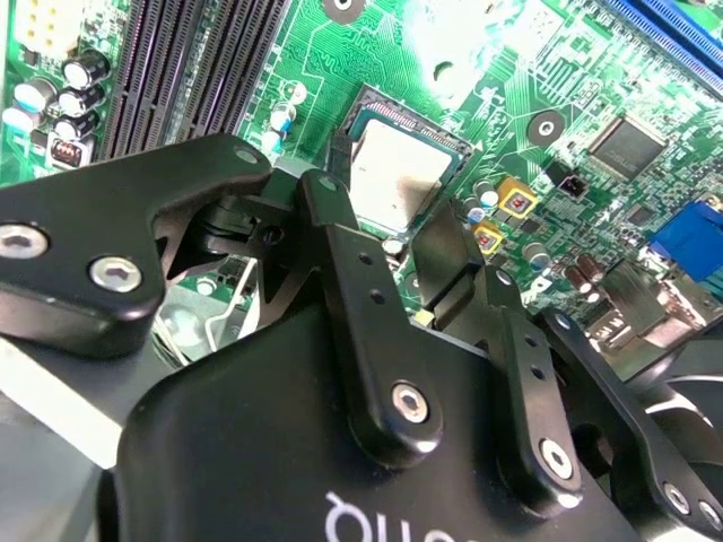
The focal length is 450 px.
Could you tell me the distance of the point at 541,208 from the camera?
0.543 feet

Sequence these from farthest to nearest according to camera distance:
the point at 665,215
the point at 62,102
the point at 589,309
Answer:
the point at 589,309 > the point at 665,215 > the point at 62,102

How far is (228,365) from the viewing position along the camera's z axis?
66 millimetres

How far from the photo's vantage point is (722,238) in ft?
0.495

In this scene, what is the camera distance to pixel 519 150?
0.151m

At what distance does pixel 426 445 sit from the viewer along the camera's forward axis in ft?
0.209

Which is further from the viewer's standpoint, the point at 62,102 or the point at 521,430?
the point at 62,102

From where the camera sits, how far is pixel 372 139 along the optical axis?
142 mm

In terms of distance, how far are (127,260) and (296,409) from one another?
0.034 meters

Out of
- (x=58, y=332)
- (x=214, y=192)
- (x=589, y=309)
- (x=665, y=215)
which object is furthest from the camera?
(x=589, y=309)

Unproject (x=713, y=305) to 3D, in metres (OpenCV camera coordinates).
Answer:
(0.127, 0.013, 0.159)

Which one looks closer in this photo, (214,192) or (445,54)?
(214,192)

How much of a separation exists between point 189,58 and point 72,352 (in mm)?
102

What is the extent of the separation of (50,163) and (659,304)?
0.219 m

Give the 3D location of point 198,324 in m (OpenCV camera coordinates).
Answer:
(-0.075, 0.026, 0.208)

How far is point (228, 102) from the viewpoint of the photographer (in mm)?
135

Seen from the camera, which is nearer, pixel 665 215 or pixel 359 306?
pixel 359 306

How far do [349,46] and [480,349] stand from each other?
3.67 inches

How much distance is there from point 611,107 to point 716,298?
7.9 centimetres

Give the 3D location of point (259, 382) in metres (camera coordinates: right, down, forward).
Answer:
(-0.015, 0.017, 0.066)

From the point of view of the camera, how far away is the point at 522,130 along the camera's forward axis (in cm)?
14.6

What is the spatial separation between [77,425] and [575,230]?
0.554 feet

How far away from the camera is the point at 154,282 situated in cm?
6.7
